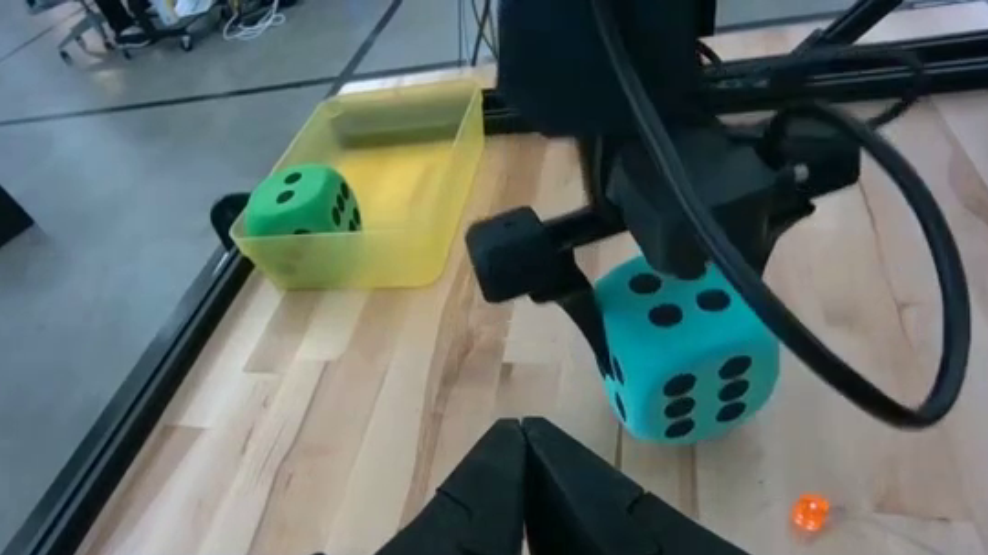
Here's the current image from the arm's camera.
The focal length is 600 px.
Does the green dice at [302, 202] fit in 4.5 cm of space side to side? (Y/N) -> N
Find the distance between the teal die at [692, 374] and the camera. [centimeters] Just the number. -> 28.8
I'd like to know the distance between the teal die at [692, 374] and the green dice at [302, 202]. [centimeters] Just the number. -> 34.5
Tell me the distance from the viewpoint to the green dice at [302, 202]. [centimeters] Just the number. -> 49.2
